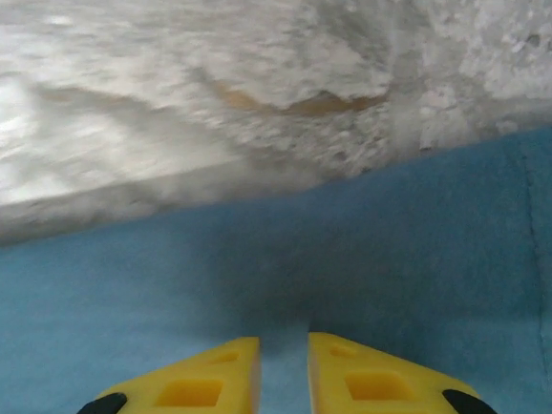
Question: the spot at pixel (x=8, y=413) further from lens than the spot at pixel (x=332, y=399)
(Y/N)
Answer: Y

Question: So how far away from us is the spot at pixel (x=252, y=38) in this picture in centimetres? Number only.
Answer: 8

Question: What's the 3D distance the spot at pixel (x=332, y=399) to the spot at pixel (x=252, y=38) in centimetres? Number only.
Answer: 7

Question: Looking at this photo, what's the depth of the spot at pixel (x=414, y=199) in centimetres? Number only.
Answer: 8

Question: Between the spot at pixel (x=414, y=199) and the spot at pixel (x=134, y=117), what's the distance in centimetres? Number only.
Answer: 7

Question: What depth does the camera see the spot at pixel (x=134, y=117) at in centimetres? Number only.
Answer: 9

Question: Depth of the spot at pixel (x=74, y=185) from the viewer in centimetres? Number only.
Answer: 10

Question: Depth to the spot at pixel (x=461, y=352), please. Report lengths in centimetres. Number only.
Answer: 9

